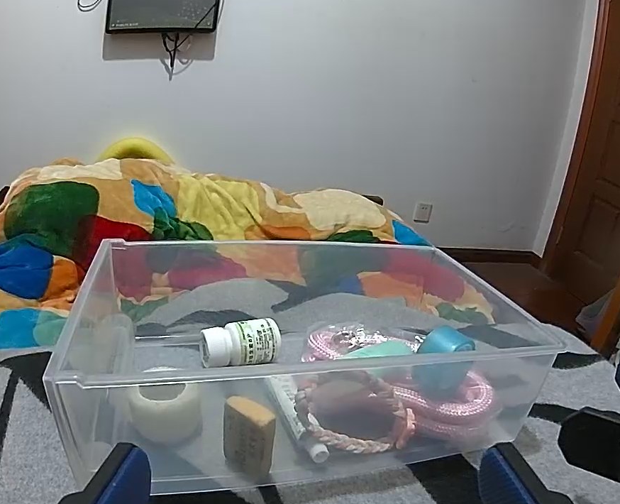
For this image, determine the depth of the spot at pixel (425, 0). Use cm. 162 cm
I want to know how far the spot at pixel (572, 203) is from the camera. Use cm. 208 cm
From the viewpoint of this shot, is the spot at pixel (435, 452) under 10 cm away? no
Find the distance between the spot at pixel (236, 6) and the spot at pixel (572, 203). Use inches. 75 in
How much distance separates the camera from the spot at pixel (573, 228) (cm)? 207 cm
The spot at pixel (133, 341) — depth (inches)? 11 in
